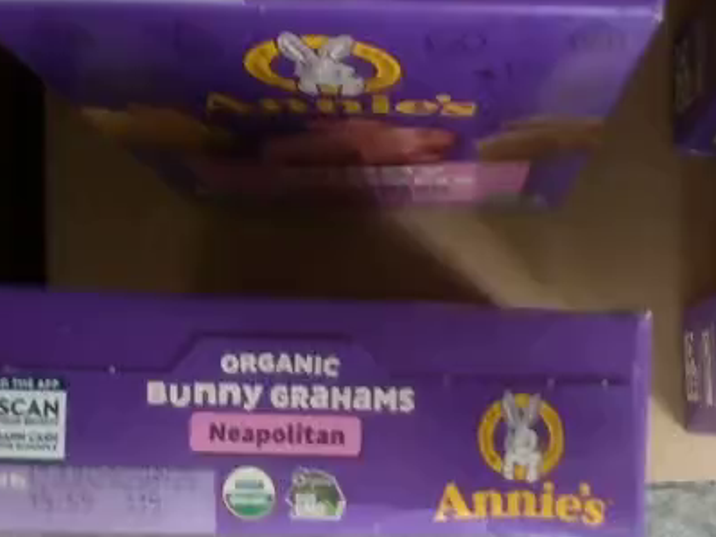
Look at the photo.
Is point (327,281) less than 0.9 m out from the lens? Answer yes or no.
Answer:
yes
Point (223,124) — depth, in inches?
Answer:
Roughly 11.4 in from the viewpoint.
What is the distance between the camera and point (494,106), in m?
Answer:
Roughly 0.268 m from the viewpoint.
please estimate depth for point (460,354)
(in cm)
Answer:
Depth: 19.8 cm.
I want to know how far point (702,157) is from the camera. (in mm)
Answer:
It's roughly 399 mm from the lens.
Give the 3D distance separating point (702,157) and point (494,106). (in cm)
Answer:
Best guess: 16.2 cm.
